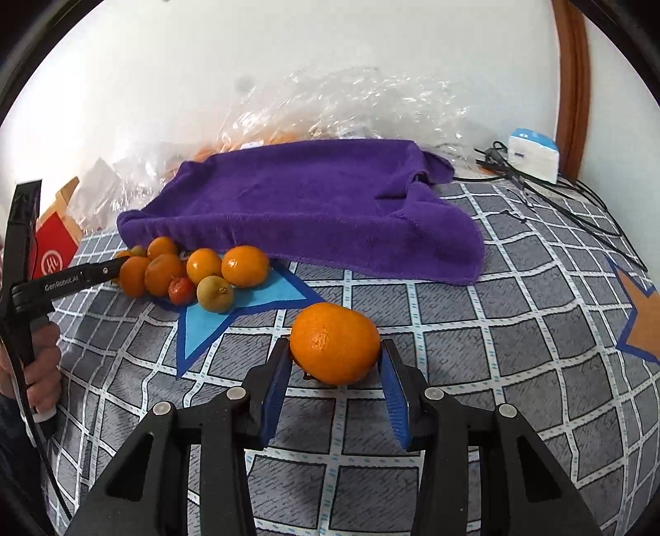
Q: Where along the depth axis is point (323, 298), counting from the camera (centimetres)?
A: 17.0 cm
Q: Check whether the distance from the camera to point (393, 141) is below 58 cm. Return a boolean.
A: true
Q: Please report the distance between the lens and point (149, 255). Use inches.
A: 7.9 in
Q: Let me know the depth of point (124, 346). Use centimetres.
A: 14.9 cm
